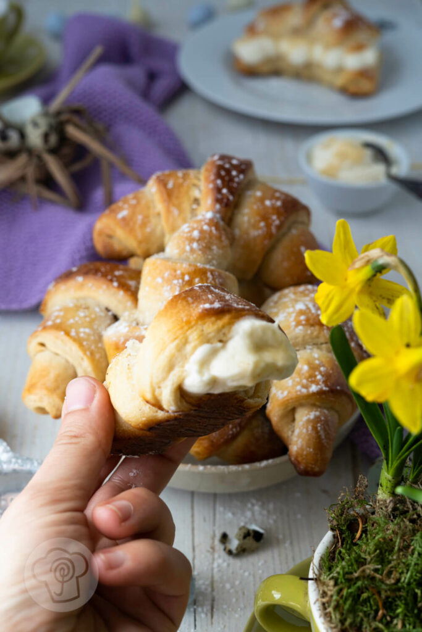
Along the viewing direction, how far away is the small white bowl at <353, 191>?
around 0.685 m
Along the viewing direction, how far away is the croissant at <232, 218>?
around 0.544 m
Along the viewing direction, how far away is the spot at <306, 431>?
around 0.479 m
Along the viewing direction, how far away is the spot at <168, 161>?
around 0.735 m
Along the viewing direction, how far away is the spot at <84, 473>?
around 0.404 m
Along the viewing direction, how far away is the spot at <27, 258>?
around 0.665 m
